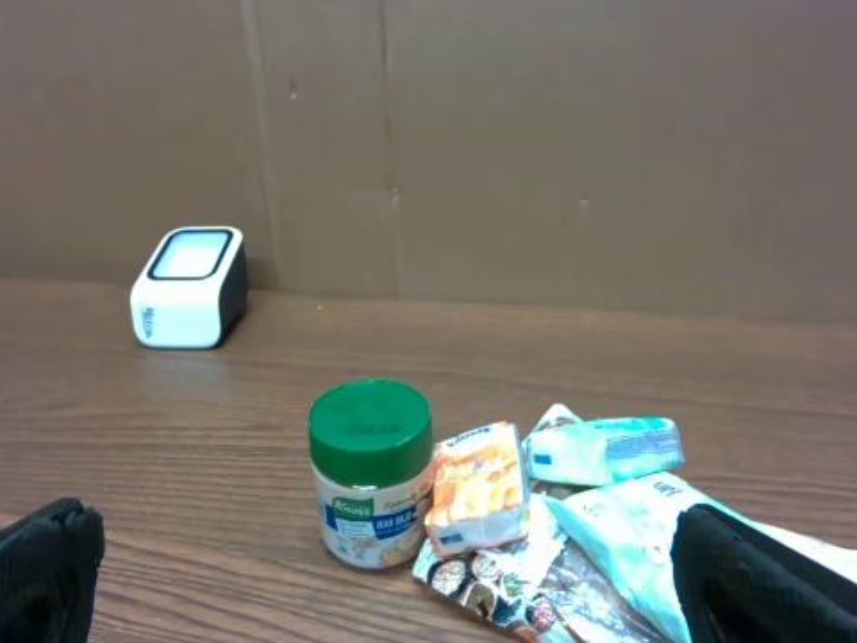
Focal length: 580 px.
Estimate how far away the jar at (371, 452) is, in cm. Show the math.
Physical size: about 10.0 cm
Edge pixels: (371, 381), (371, 568)
Size in pixels = 568 - 381 = 187 px
Depth = focal length * physical size / size in pixels = 580 * 10.0 / 187 = 31.0 cm
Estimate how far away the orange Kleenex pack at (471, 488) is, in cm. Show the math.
Physical size: about 4.7 cm
Edge pixels: (434, 496), (525, 478)
Size in pixels = sqrt((525 - 434)^2 + (496 - 478)^2) = 93 px
Depth = focal length * physical size / size in pixels = 580 * 4.7 / 93 = 29.3 cm
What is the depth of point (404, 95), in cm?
56.6
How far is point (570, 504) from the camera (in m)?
0.277
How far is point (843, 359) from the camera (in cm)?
48.7
